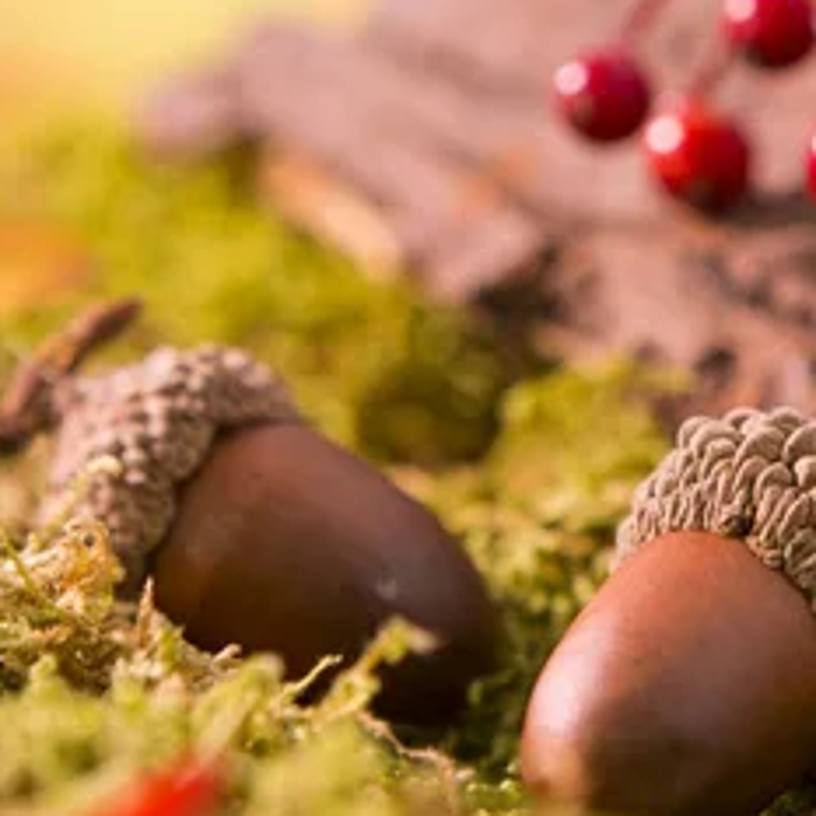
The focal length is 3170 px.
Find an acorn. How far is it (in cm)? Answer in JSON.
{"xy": [250, 513], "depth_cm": 19.8}
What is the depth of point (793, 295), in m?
0.228
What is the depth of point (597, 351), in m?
0.237
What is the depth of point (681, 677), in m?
0.175
